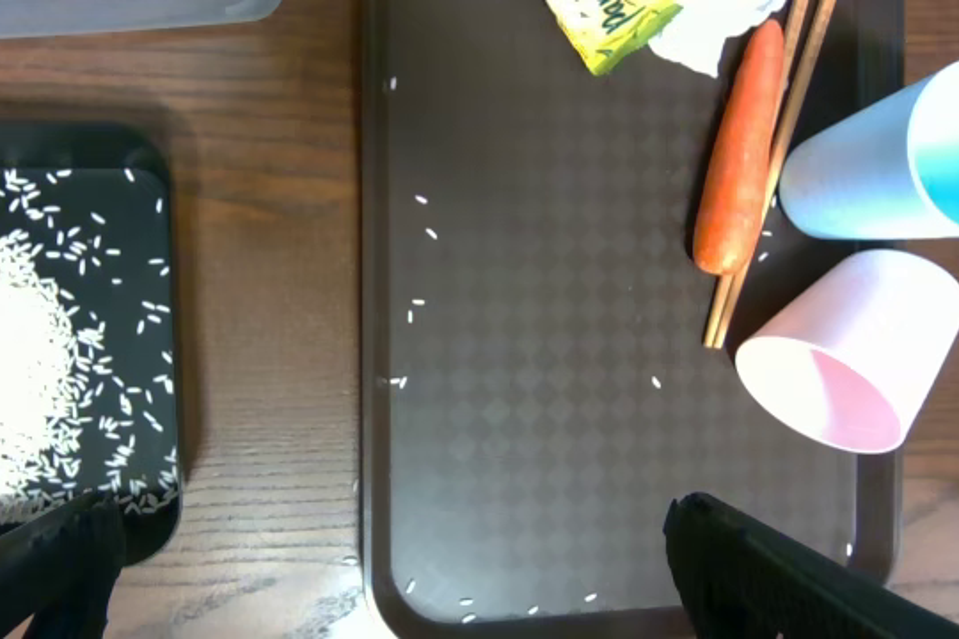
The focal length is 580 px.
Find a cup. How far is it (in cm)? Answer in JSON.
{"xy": [871, 325], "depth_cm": 25.7}
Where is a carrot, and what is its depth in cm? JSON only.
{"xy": [729, 219], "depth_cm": 28.9}
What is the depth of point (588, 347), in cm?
30.5
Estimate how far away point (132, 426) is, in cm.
27.2
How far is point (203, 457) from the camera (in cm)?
28.0
